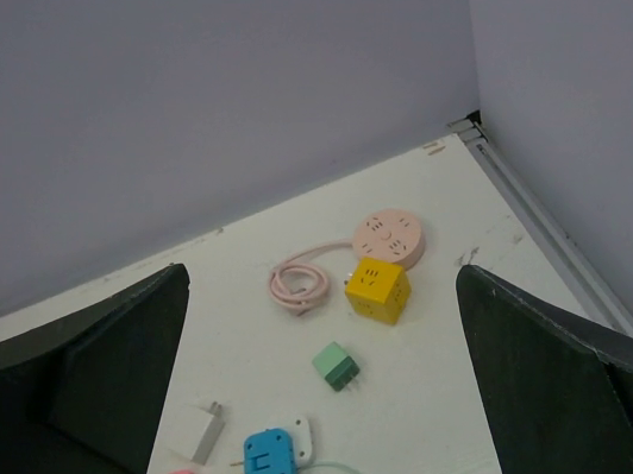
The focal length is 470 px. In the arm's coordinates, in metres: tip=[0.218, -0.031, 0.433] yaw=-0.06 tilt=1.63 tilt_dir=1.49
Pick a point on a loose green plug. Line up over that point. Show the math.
Loose green plug: pixel (337, 366)
Spot straight below the gripper: below the image
Offset right in the image ~ -0.124 m
Offset up in the image ~ 0.172 m
Image right, in the arm's axes = (cos(yaw), sin(yaw)) = (cos(-0.06), sin(-0.06)) = (0.998, -0.060)
Image up, in the arm's axes = (-sin(yaw), cos(yaw)) = (0.060, 0.998)
Move = offset right * image right + offset up * image up = -0.124 * (0.998, -0.060) + 0.172 * (0.060, 0.998) = (-0.113, 0.179) m
Target = tip + move = (0.218, -0.031) + (-0.113, 0.179) = (0.105, 0.148) m
Length of the move = sqrt((-0.113)**2 + 0.179**2) = 0.212 m
Lined up to begin with (within 0.02 m)? 0.212 >= 0.02, so no
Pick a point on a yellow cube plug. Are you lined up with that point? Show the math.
Yellow cube plug: pixel (376, 292)
Spot straight below the gripper: below the image
Offset right in the image ~ -0.061 m
Offset up in the image ~ 0.244 m
Image right, in the arm's axes = (cos(yaw), sin(yaw)) = (cos(-0.06), sin(-0.06)) = (0.998, -0.060)
Image up, in the arm's axes = (-sin(yaw), cos(yaw)) = (0.060, 0.998)
Move = offset right * image right + offset up * image up = -0.061 * (0.998, -0.060) + 0.244 * (0.060, 0.998) = (-0.046, 0.247) m
Target = tip + move = (0.218, -0.031) + (-0.046, 0.247) = (0.172, 0.216) m
Length of the move = sqrt((-0.046)**2 + 0.247**2) = 0.251 m
Lined up (within 0.02 m)? 0.251 >= 0.02, so no
